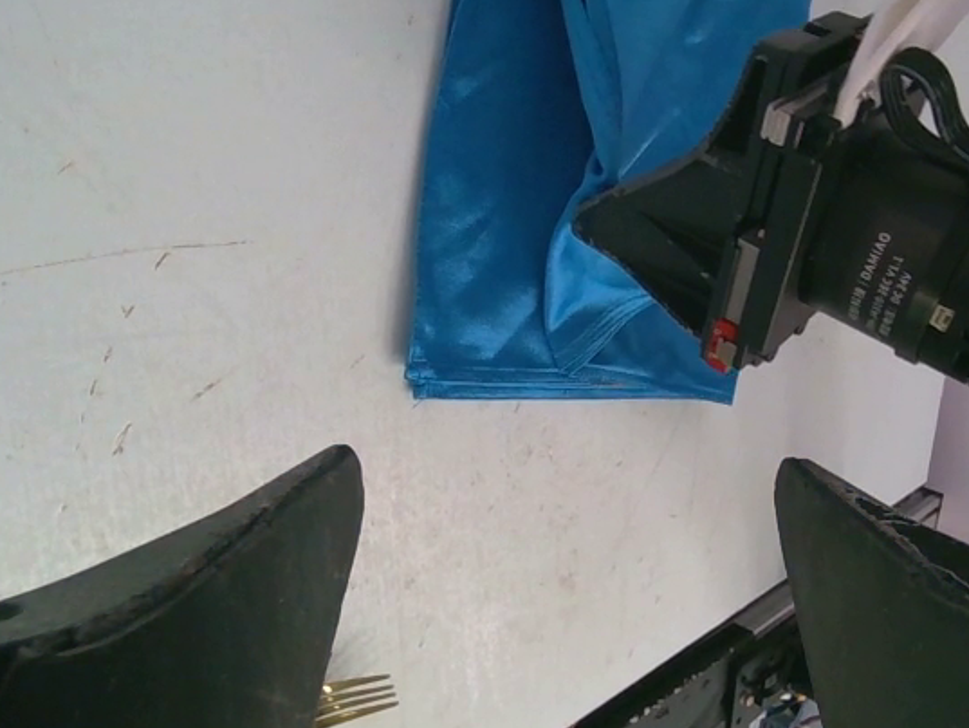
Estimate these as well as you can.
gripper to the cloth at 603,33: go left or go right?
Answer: Right.
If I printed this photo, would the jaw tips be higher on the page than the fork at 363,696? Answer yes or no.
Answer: Yes.
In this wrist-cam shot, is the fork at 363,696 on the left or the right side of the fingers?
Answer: Left.
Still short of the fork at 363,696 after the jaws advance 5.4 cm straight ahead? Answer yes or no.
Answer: No.
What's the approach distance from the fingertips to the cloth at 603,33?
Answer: 10.8 in.
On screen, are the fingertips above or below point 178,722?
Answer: Above.
